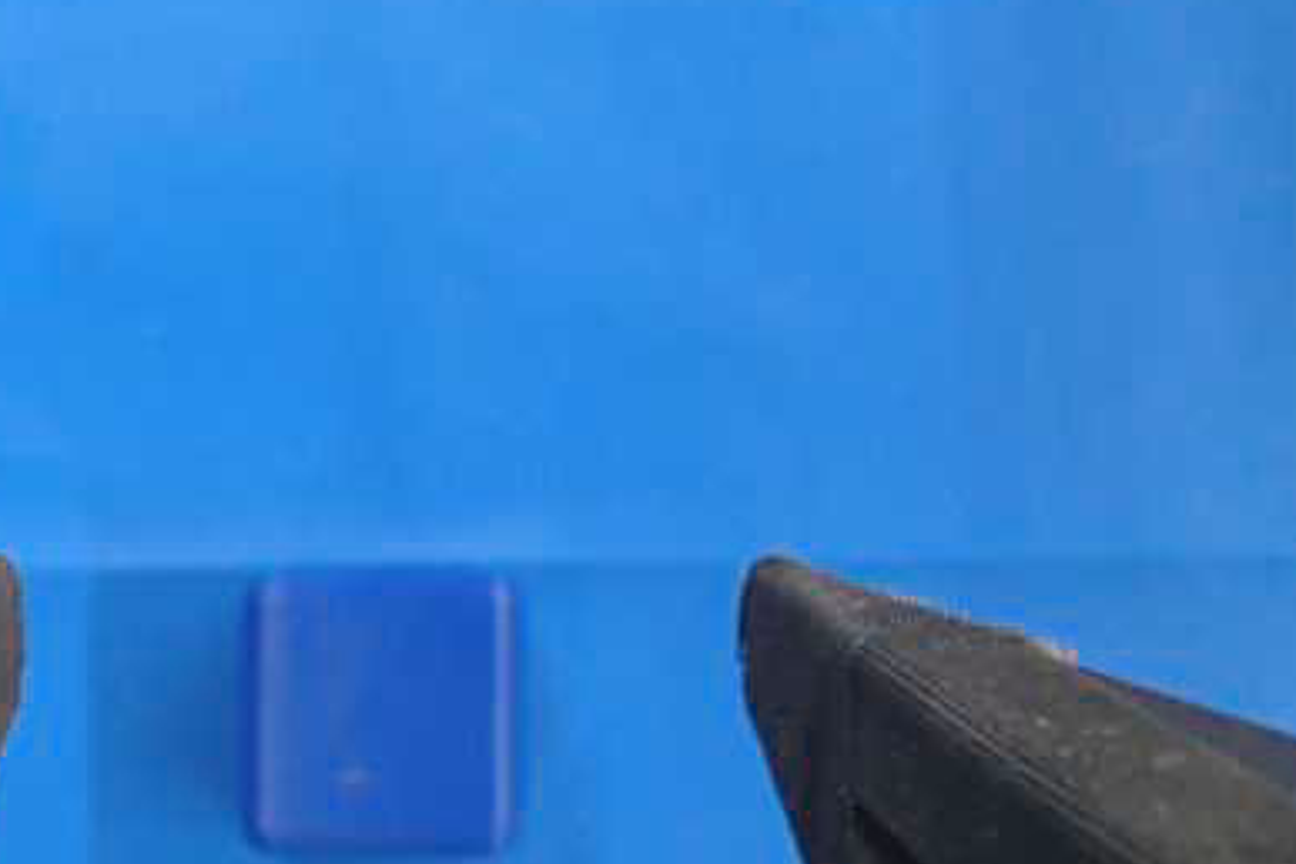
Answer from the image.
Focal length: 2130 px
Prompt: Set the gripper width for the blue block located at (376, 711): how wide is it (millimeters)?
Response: 41 millimeters

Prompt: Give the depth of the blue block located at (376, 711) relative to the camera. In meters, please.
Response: 0.309 meters

